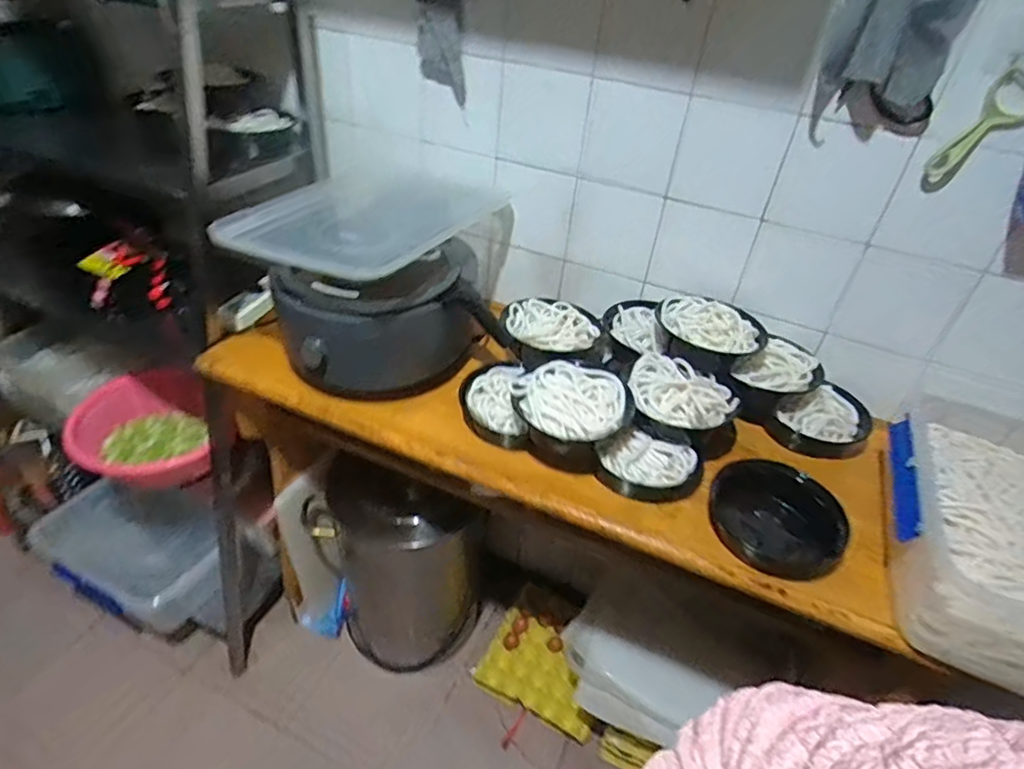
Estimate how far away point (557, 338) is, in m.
0.965
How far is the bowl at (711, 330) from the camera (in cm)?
93.4
